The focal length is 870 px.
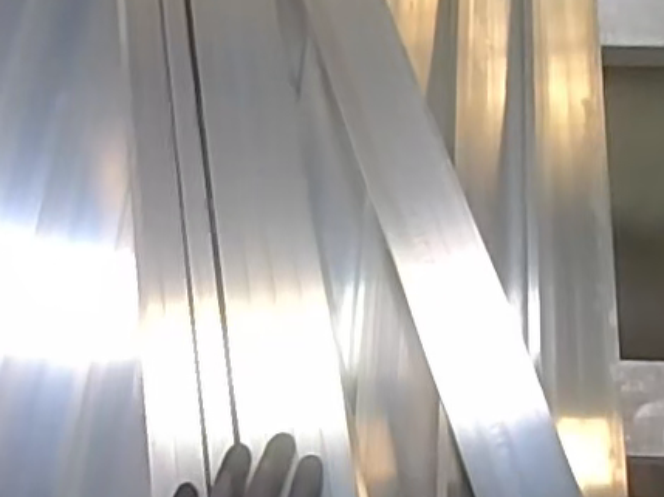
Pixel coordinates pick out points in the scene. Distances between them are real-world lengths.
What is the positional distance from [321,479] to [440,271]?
8.26 inches

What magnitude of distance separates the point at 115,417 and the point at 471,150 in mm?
402

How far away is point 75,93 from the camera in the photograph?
2.975 feet

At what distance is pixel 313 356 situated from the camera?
68.2cm

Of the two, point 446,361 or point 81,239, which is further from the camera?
point 81,239

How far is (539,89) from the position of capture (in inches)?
32.72

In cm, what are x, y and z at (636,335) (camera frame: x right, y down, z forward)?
(62.2, 17.8, 173.4)

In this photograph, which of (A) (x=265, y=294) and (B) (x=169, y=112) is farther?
(B) (x=169, y=112)

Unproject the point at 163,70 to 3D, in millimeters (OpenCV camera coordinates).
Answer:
(-152, -161, 792)

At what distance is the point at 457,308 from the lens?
737 millimetres

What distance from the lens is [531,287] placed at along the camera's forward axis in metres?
0.780

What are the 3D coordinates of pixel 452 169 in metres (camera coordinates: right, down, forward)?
(0.112, -0.073, 0.793)

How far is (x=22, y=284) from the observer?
822mm

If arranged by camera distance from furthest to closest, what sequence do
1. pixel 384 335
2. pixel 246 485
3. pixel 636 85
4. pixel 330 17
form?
pixel 636 85 → pixel 330 17 → pixel 384 335 → pixel 246 485

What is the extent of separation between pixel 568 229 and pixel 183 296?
35.2 cm

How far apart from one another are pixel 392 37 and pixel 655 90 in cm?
99.2

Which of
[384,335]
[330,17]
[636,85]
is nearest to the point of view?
[384,335]

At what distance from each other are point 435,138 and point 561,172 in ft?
0.406

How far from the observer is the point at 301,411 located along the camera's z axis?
666mm

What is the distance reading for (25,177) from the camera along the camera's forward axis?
874mm

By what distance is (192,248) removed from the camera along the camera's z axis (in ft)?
2.371

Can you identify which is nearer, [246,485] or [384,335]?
[246,485]

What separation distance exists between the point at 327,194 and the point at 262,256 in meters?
0.153
